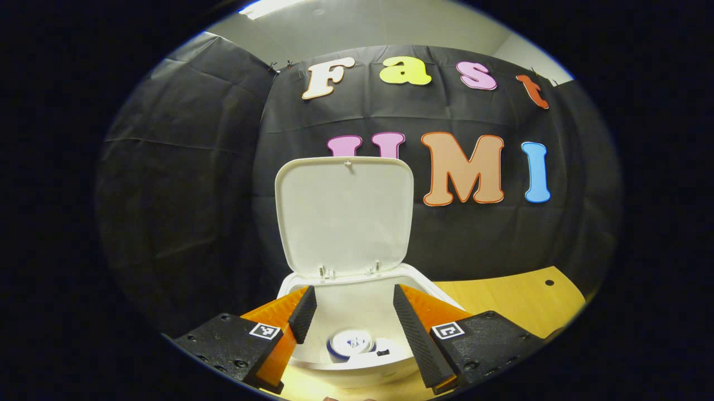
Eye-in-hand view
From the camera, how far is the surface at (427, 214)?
58.2 cm
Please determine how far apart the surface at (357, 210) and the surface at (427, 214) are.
43.9 cm
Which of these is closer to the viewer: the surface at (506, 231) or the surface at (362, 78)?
The surface at (506, 231)
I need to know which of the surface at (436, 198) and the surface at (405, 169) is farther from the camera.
The surface at (436, 198)
